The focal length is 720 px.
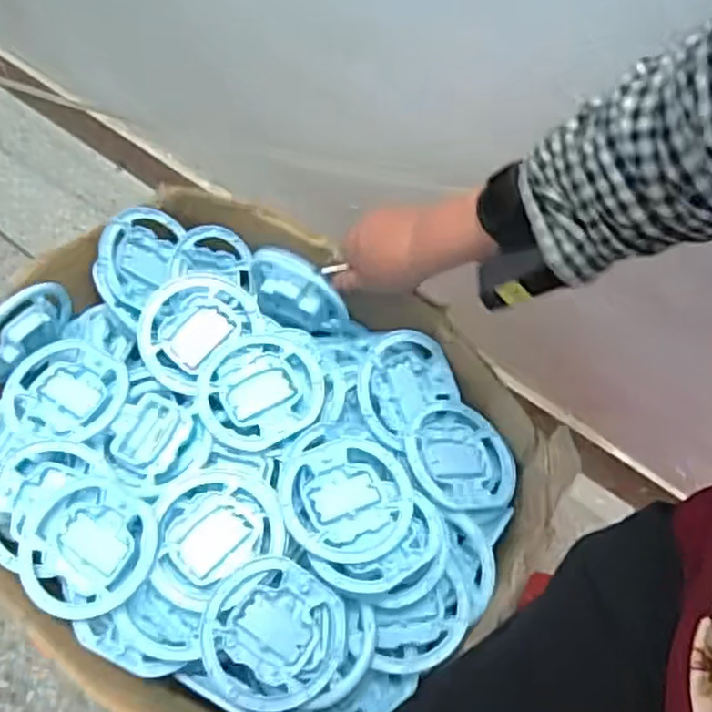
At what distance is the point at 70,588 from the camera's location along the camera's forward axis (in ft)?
1.73

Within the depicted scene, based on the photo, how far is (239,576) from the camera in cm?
52.7

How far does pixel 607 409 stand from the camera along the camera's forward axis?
847 mm

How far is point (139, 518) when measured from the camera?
0.55 meters

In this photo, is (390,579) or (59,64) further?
(59,64)

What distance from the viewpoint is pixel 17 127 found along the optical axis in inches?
49.21

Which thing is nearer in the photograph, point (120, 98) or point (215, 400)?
point (215, 400)

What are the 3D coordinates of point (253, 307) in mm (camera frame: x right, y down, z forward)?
(-93, -44, 648)

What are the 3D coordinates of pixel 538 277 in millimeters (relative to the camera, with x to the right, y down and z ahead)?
(116, -50, 460)

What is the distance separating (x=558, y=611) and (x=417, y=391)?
11.41 inches

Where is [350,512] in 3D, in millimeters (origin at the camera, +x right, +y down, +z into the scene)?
(-4, 126, 574)

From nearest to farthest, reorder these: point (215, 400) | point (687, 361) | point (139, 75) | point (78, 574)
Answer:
point (78, 574)
point (215, 400)
point (687, 361)
point (139, 75)

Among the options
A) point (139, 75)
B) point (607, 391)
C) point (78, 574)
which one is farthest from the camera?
point (139, 75)

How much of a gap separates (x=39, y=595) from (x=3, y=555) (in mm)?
53

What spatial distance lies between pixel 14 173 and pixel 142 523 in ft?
2.99

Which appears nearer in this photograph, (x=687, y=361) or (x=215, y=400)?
(x=215, y=400)

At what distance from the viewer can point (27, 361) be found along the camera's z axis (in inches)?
24.44

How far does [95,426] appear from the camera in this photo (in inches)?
23.47

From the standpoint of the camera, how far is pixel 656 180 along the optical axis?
38.8 cm

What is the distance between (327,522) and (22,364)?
301 millimetres

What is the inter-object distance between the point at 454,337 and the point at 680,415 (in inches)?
13.46

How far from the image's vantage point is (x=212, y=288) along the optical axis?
2.105 ft

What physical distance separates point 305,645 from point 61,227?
892 millimetres
